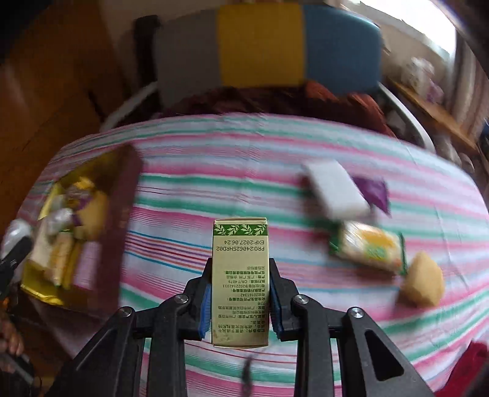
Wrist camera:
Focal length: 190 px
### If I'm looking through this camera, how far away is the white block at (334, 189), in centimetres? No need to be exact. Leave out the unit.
21

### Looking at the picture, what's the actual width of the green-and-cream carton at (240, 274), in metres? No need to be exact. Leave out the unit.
0.03

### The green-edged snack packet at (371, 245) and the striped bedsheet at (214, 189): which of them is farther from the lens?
striped bedsheet

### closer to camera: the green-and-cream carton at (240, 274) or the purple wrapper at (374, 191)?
green-and-cream carton

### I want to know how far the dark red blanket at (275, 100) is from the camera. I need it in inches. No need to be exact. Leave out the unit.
23

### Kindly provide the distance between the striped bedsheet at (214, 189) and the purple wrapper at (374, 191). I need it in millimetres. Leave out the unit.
226

